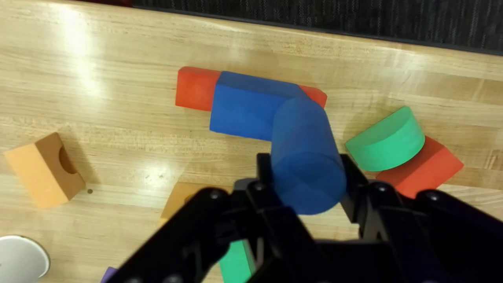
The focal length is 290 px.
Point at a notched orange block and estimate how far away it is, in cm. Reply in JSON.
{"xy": [45, 169], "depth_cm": 31.3}
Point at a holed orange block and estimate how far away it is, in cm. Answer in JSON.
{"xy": [177, 198], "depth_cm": 32.6}
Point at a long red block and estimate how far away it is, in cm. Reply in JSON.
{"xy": [196, 88], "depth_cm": 27.6}
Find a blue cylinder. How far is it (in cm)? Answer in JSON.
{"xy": [308, 157], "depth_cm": 13.9}
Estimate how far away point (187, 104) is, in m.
0.28
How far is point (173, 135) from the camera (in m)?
0.34
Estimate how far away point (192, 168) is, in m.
0.35
